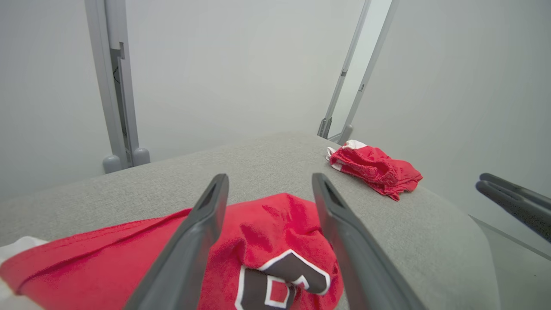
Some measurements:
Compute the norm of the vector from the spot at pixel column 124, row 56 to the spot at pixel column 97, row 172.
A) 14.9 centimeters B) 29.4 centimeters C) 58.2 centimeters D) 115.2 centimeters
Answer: B
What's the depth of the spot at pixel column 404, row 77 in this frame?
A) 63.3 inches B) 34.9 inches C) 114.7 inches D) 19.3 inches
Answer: B
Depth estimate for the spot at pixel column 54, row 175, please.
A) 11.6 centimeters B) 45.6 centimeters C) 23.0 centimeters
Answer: B
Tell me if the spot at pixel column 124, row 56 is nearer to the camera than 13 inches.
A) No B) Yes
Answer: A
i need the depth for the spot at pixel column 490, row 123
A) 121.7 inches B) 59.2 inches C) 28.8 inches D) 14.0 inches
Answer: C
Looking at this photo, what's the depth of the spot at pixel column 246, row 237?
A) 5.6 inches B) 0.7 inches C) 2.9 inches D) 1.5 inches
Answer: A
